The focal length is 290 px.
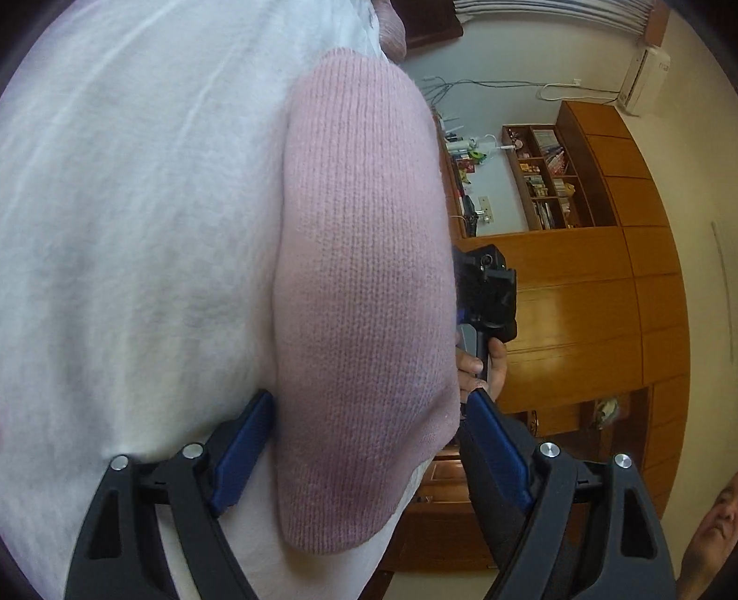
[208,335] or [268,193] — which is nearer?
[208,335]

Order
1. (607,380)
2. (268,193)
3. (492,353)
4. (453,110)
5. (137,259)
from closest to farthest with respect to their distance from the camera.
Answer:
(137,259), (268,193), (492,353), (607,380), (453,110)

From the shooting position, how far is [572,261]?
5.015ft

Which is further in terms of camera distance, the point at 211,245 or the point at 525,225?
the point at 525,225

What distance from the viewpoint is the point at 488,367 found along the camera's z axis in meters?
0.321

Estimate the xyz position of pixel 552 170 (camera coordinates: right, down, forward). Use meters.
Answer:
(1.654, -1.198, 2.022)

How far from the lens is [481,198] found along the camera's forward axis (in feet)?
7.921

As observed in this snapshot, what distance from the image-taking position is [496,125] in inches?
85.61

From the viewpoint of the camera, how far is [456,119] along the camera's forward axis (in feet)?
6.916

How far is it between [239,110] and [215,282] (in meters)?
0.061

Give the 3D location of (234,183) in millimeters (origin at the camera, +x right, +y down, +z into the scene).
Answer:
(-42, -37, 78)

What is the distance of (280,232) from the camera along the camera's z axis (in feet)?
0.335

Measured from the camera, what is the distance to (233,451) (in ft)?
0.234

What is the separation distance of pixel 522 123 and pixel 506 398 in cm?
246.8

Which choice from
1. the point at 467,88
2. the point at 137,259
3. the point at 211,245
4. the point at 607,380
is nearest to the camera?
the point at 137,259

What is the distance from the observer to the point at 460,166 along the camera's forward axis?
2.404 m

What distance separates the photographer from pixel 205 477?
0.192 feet

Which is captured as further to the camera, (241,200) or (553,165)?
(553,165)

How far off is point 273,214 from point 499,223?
261.7 cm

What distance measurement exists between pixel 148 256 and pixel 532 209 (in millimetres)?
2594

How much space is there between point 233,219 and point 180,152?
2.8 centimetres

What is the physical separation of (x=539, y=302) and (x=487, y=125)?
5.818ft

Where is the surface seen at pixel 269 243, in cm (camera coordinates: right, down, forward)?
(-3.5, -2.0, 9.5)
